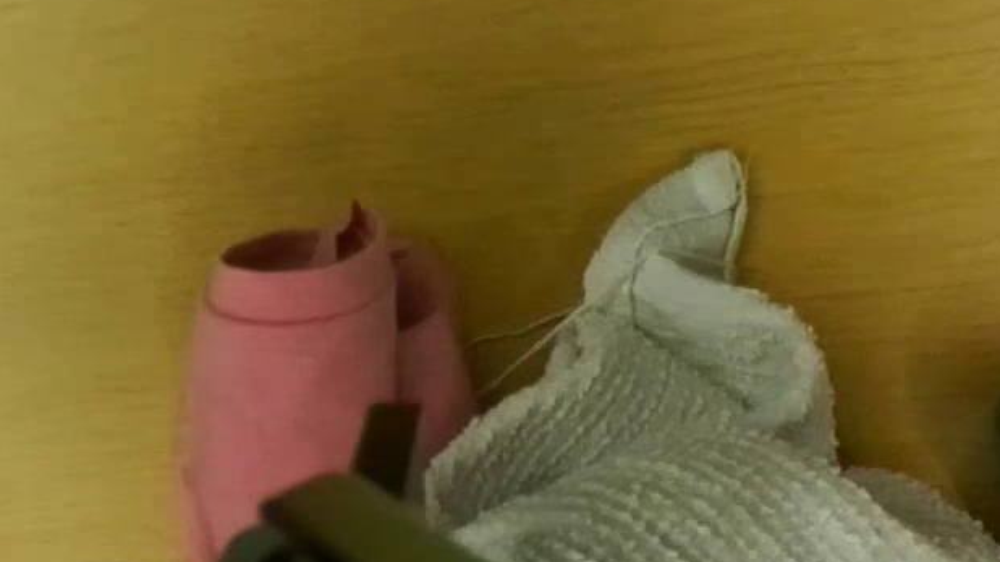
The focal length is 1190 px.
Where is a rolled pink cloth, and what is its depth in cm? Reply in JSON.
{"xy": [292, 371], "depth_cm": 26.8}
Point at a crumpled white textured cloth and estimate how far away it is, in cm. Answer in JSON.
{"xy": [725, 535], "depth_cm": 22.3}
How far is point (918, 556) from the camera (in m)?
0.234
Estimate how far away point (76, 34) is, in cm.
33.5
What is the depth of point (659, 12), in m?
0.304
